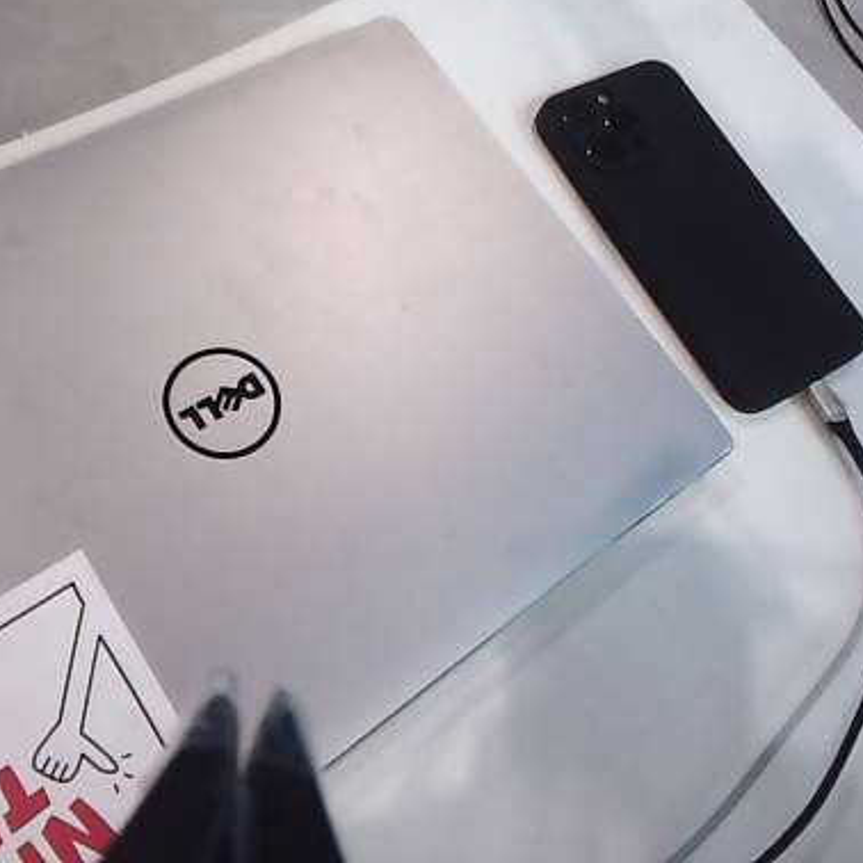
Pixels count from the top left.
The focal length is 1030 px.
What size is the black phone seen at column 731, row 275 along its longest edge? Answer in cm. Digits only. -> 16.2
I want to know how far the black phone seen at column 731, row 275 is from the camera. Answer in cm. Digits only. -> 43.7
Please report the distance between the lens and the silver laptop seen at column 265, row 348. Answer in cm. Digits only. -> 36.6
